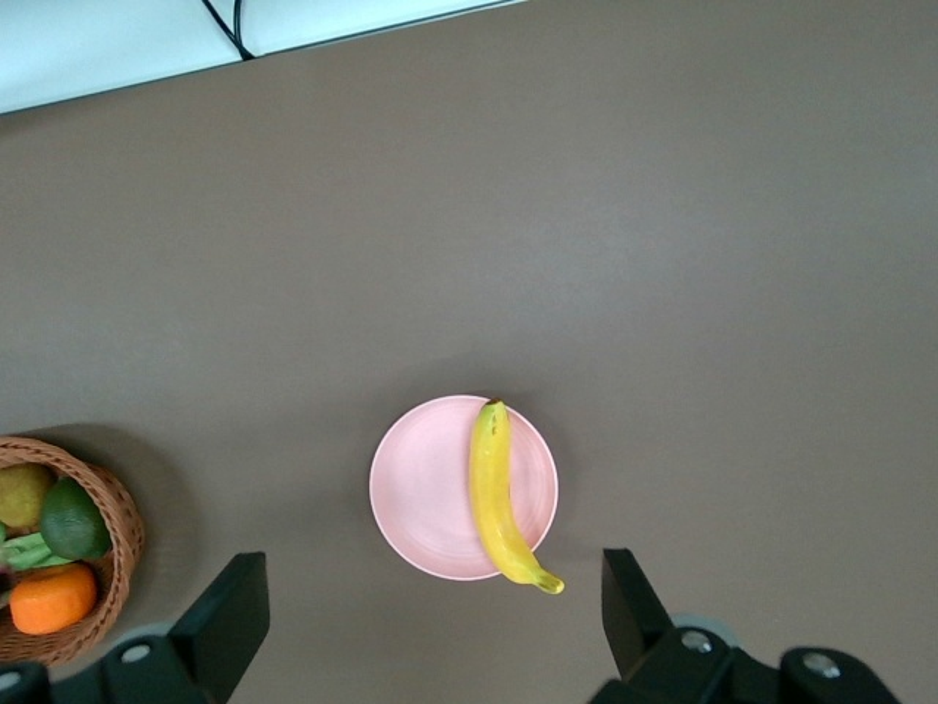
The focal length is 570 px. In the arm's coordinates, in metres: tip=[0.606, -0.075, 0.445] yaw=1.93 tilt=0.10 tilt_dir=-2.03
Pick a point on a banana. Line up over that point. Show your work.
Banana: at (490, 451)
Where the gripper would land: (486, 391)
Error right in the picture: about 0.004 m
Error up in the picture: about -0.055 m
Picture right, in the arm's axes = (cos(yaw), sin(yaw)) = (cos(1.93), sin(1.93)) = (-0.352, 0.936)
Picture up, in the arm's axes = (-sin(yaw), cos(yaw)) = (-0.936, -0.352)
Move = error right * picture right + error up * picture up = 0.004 * (-0.352, 0.936) + (-0.055) * (-0.936, -0.352) = (0.050, 0.023) m
Target = tip + move = (0.606, -0.075) + (0.050, 0.023) = (0.656, -0.052) m
Length of the move = sqrt(0.050^2 + 0.023^2) = 0.055 m
Already lined up (within 0.02 m)? 0.055 >= 0.02, so no
